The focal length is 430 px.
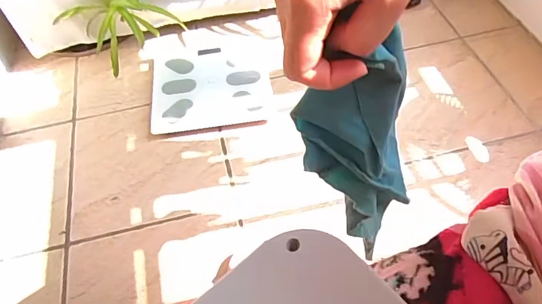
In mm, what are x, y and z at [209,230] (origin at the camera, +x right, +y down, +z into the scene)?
(-107, 136, 753)

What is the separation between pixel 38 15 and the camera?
0.96 m

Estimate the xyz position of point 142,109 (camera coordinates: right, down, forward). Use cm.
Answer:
(-27.9, -9.3, 94.6)

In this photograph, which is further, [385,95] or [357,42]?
[385,95]

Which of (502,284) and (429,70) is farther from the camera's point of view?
(429,70)

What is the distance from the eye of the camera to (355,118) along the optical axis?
29.7 cm

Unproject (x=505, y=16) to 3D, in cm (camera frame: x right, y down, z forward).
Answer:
(56.1, -32.5, 103.8)

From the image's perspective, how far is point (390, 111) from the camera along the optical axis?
29.2cm

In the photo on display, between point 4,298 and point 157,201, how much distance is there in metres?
0.28

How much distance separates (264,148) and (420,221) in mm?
318

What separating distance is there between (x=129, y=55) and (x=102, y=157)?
1.028 feet

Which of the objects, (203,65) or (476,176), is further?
(203,65)

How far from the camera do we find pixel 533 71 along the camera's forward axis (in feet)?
3.09

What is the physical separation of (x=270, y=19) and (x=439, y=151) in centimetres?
54.0

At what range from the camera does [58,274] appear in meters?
0.72

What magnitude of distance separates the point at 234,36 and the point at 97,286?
654 mm

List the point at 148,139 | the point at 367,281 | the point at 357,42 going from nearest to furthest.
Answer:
the point at 357,42, the point at 367,281, the point at 148,139

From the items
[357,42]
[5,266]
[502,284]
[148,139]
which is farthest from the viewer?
[148,139]

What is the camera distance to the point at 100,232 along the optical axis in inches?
30.18

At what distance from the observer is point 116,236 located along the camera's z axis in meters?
0.76

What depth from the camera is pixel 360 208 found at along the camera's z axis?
1.094ft

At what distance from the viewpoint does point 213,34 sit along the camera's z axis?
1077mm

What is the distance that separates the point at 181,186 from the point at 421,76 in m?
0.57
